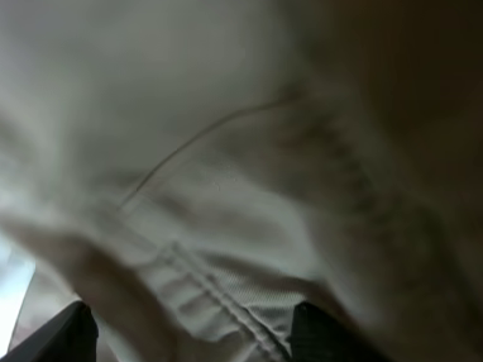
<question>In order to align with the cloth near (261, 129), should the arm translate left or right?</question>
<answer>right</answer>
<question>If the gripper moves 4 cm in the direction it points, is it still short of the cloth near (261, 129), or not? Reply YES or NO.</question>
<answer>NO.</answer>
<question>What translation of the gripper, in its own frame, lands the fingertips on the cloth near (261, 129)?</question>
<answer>1.6 cm right; 4.0 cm up; 2.3 cm forward.</answer>
